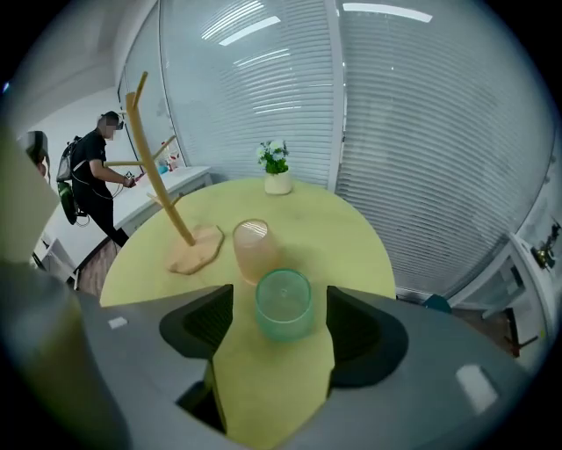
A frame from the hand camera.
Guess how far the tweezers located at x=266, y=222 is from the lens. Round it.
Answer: This photo doesn't show any tweezers.
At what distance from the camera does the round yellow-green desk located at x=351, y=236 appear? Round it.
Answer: About 28 cm.
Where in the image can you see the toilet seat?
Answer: I can't see the toilet seat here.
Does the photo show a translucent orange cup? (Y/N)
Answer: Y.
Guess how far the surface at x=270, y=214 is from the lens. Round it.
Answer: About 37 cm.
